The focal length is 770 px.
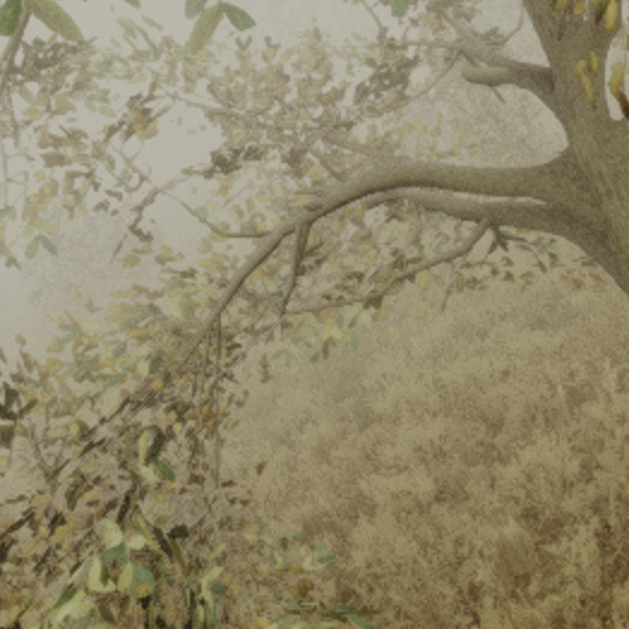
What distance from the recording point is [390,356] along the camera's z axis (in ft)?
29.2

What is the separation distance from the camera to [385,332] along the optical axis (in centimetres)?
998

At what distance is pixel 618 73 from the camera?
1276 mm

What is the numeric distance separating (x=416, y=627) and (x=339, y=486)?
1474mm

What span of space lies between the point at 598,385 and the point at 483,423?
134cm

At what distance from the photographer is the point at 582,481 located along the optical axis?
18.3 ft

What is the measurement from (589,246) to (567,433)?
219 cm

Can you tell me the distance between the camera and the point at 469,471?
6.40 metres

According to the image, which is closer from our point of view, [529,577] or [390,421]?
[529,577]

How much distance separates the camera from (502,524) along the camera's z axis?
549 cm

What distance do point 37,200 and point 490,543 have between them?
3.58 metres

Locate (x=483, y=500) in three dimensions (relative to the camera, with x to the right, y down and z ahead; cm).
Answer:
(129, 135, 611)

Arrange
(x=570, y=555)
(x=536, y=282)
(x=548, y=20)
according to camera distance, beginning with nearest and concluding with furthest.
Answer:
(x=548, y=20) < (x=570, y=555) < (x=536, y=282)

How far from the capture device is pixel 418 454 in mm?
6510

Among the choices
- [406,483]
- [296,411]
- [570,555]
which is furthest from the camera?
[296,411]

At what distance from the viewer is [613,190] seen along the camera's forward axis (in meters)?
3.94

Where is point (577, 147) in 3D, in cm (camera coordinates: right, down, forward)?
(140, -89, 393)

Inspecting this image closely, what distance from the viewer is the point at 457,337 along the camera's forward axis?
8.32 m

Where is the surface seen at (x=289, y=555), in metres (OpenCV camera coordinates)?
(-0.17, 1.73, 6.14)

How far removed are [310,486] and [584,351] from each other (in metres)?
2.64

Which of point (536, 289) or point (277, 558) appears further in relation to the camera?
point (536, 289)

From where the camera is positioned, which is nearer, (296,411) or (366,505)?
(366,505)

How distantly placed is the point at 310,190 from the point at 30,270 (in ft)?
53.3
